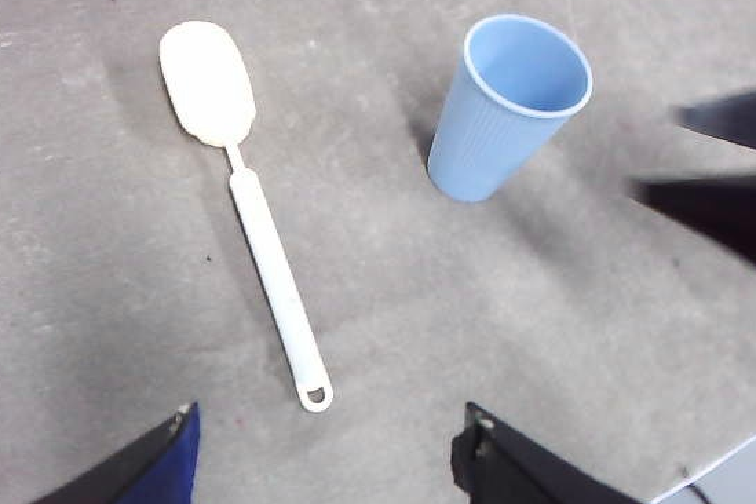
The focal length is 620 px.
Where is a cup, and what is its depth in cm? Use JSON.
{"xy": [523, 79], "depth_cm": 41.8}
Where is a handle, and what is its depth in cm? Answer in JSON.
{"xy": [307, 366], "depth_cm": 36.9}
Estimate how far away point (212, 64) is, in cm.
40.9
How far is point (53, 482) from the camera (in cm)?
32.1
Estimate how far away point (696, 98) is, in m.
0.568
